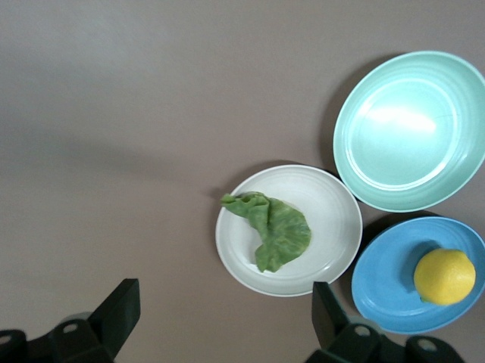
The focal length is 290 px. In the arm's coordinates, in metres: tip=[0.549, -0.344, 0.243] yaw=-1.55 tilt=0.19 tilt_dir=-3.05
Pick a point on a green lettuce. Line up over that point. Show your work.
Green lettuce: at (282, 227)
Where the gripper would land: (234, 181)
Gap right in the image: about 0.065 m
Gap up in the image: about -0.063 m
Image right, in the arm's axes = (cos(yaw), sin(yaw)) = (cos(-1.55), sin(-1.55)) = (0.021, -1.000)
Image up, in the arm's axes = (-sin(yaw), cos(yaw)) = (1.000, 0.021)
Move = gap right * image right + gap up * image up = 0.065 * (0.021, -1.000) + (-0.063) * (1.000, 0.021) = (-0.062, -0.066) m
Goal = tip + move = (0.549, -0.344) + (-0.062, -0.066) = (0.487, -0.410) m
Length of the move = sqrt((-0.062)^2 + (-0.066)^2) = 0.091 m
Lined up already (within 0.02 m)? 0.091 >= 0.02, so no
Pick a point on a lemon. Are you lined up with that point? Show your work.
Lemon: at (445, 274)
Where the gripper would land: (234, 181)
Gap right in the image: about 0.276 m
Gap up in the image: about -0.119 m
Image right, in the arm's axes = (cos(yaw), sin(yaw)) = (cos(-1.55), sin(-1.55)) = (0.021, -1.000)
Image up, in the arm's axes = (-sin(yaw), cos(yaw)) = (1.000, 0.021)
Move = gap right * image right + gap up * image up = 0.276 * (0.021, -1.000) + (-0.119) * (1.000, 0.021) = (-0.113, -0.278) m
Goal = tip + move = (0.549, -0.344) + (-0.113, -0.278) = (0.436, -0.622) m
Length of the move = sqrt((-0.113)^2 + (-0.278)^2) = 0.300 m
Lined up (within 0.02 m)? 0.300 >= 0.02, so no
